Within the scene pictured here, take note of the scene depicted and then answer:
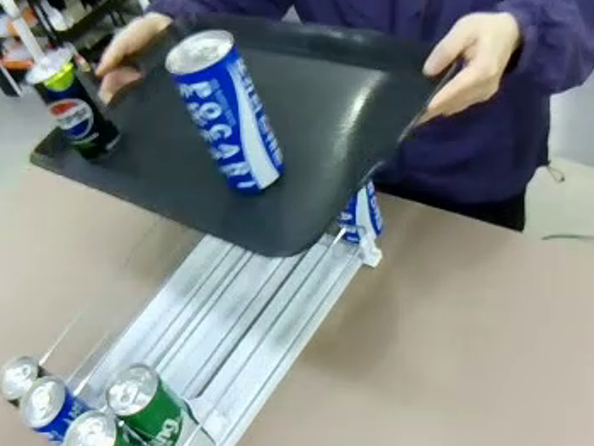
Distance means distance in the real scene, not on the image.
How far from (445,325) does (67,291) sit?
0.58m

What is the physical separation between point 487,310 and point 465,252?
3.28 inches

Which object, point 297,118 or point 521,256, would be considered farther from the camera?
point 521,256

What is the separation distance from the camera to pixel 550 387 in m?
0.53

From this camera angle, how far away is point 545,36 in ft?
1.66

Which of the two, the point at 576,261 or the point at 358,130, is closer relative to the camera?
the point at 358,130

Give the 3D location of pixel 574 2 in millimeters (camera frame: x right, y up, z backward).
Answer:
(262, 215, -528)

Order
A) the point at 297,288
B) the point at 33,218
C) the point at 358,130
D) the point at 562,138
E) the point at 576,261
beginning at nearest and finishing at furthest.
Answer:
the point at 358,130 < the point at 576,261 < the point at 297,288 < the point at 33,218 < the point at 562,138

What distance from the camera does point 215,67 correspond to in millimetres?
427

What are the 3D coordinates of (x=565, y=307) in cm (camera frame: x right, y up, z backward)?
(26.7, -7.9, -57.3)

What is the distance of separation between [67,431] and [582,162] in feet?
5.87

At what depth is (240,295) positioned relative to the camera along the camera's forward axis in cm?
78.0

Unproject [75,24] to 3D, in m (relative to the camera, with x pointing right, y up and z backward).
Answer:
(-1.043, 0.967, -2.750)

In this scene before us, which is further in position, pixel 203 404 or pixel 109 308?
pixel 109 308

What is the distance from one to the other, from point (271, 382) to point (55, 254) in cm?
52.5

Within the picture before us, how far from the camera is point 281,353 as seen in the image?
683 mm

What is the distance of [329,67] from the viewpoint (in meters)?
0.58

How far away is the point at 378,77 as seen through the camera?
0.55m

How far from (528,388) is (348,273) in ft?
0.85

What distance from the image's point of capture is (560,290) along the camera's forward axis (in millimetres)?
586

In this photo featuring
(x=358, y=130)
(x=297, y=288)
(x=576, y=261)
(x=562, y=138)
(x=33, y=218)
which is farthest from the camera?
(x=562, y=138)

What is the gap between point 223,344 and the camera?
72.8cm

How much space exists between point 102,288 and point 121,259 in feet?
0.17
